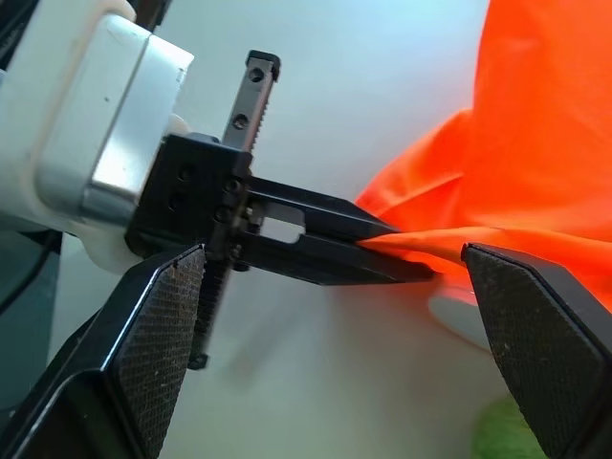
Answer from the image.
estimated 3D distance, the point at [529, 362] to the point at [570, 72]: 14cm.
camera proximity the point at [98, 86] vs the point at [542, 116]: The point at [98, 86].
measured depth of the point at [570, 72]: 16cm.
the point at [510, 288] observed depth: 8cm.
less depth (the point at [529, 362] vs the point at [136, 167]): The point at [529, 362].
